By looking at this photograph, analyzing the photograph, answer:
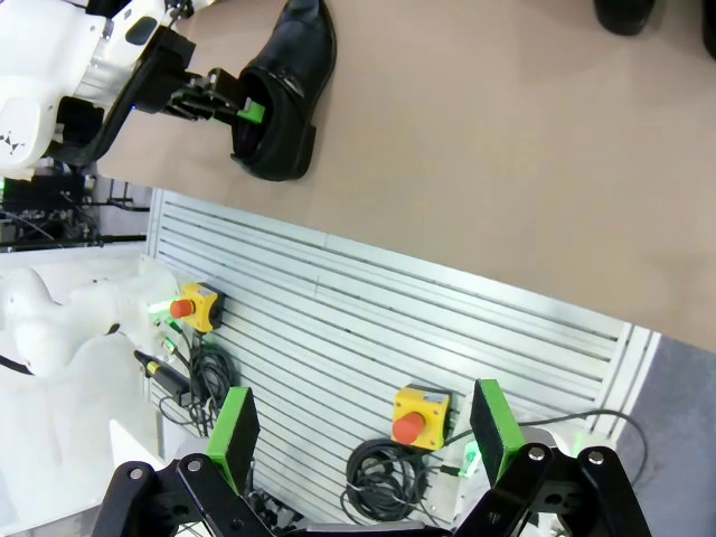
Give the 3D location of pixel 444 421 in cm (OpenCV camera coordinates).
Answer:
(12.5, 21.0, 55.4)

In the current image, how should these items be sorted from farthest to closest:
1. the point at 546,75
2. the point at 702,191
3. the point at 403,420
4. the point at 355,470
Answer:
the point at 355,470 > the point at 403,420 > the point at 546,75 > the point at 702,191

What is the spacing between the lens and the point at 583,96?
34.4 cm

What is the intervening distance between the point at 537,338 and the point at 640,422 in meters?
1.003

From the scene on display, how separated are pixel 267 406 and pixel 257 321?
17.6 cm

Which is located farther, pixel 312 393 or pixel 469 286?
pixel 312 393

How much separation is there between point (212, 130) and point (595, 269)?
1.863 feet

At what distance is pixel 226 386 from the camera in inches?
31.29

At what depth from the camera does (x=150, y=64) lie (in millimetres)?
304

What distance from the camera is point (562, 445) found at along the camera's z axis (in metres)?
0.490

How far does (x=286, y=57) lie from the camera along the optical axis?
17.26 inches

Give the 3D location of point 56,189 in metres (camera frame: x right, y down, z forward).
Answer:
(-2.233, -0.636, 2.394)

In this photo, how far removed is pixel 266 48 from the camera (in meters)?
0.443

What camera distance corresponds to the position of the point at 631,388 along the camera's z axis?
458 millimetres

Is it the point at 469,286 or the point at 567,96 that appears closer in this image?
the point at 567,96

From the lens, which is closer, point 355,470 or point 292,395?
point 355,470

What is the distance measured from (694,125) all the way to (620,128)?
8.7cm

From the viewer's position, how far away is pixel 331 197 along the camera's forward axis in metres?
0.499

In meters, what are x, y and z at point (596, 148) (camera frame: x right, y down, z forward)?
(0.238, -0.127, 0.346)

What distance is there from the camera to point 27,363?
52.4cm

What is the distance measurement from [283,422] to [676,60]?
33.41 inches

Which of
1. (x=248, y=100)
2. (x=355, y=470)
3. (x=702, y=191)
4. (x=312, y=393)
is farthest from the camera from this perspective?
(x=312, y=393)
